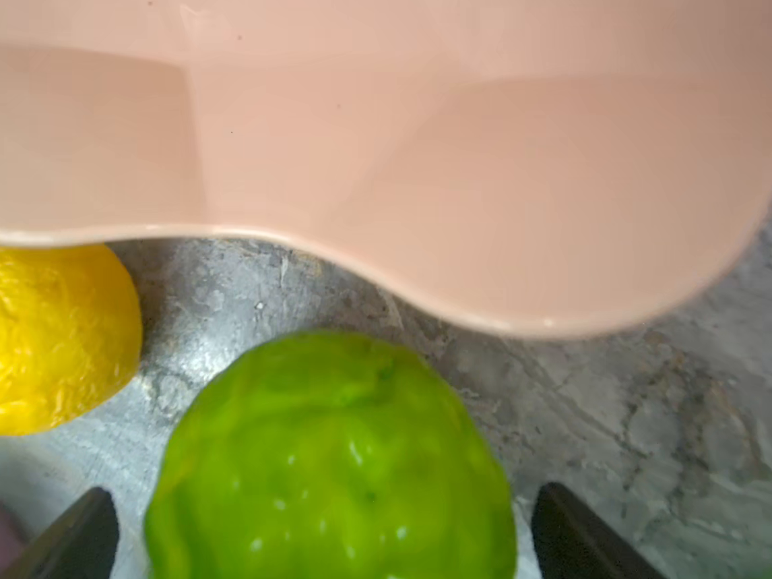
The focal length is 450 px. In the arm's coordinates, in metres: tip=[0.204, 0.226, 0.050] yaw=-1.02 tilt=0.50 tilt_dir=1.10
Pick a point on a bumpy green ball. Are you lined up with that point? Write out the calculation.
Bumpy green ball: at (329, 507)
Where the gripper would land: (315, 511)
Error right in the image ≈ 0.009 m
Error up in the image ≈ 0.016 m
Image right, in the arm's axes = (cos(yaw), sin(yaw)) = (cos(-1.02), sin(-1.02)) = (0.523, -0.852)
Image up, in the arm's axes = (-sin(yaw), cos(yaw)) = (0.852, 0.523)
Move = error right * image right + error up * image up = 0.009 * (0.523, -0.852) + 0.016 * (0.852, 0.523) = (0.018, 0.001) m
New position = tip + move = (0.204, 0.226) + (0.018, 0.001) = (0.222, 0.227) m
Distance to move = sqrt(0.018^2 + 0.001^2) = 0.018 m
Lined up (within 0.02 m)? 0.018 < 0.02, so yes
